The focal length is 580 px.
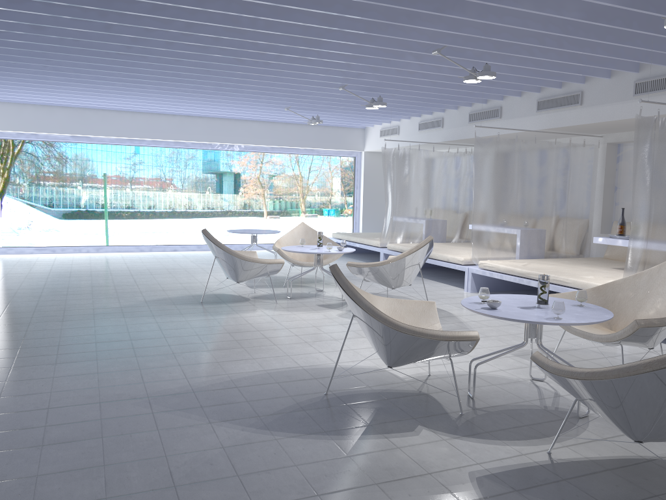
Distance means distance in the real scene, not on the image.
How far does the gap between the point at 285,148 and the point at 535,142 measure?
538 centimetres

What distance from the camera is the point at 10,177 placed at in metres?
10.9

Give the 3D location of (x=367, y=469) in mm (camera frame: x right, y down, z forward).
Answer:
(147, 926, 2439)

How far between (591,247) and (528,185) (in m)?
1.43

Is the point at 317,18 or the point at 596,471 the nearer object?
the point at 596,471

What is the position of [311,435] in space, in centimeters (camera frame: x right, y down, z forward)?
(-10, 89, 276)

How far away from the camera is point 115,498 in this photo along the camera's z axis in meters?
2.16

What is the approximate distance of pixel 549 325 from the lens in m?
5.25

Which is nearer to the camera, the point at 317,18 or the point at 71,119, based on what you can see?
the point at 317,18

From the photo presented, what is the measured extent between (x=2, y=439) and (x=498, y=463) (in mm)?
2236

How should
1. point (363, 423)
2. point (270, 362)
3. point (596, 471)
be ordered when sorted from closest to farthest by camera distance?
point (596, 471) → point (363, 423) → point (270, 362)

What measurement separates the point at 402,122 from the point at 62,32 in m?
6.38

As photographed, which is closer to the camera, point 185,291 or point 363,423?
point 363,423

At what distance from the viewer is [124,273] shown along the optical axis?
775 cm

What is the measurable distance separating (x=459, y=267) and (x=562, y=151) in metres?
2.02

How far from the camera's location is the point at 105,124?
9.80 m

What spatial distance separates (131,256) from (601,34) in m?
7.73

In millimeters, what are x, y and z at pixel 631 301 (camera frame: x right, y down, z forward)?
(2073, 359, 4001)

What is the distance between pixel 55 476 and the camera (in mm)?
2310

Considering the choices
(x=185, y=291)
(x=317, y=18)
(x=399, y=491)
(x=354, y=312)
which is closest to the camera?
(x=399, y=491)

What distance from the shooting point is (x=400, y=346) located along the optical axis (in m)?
2.99

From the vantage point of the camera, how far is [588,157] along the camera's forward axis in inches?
296

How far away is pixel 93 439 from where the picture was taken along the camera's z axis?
266cm
